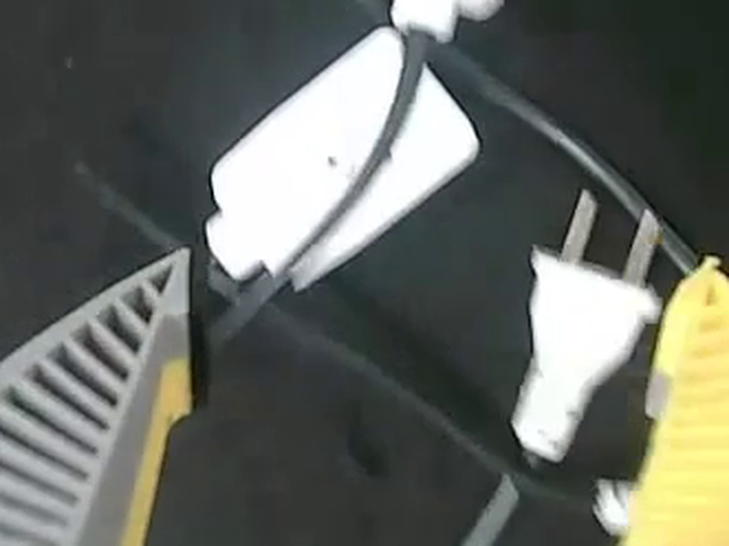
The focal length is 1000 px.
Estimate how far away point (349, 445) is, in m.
0.21
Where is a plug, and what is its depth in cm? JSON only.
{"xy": [591, 313], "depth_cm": 19.9}
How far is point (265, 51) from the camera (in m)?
0.22
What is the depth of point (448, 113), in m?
0.20
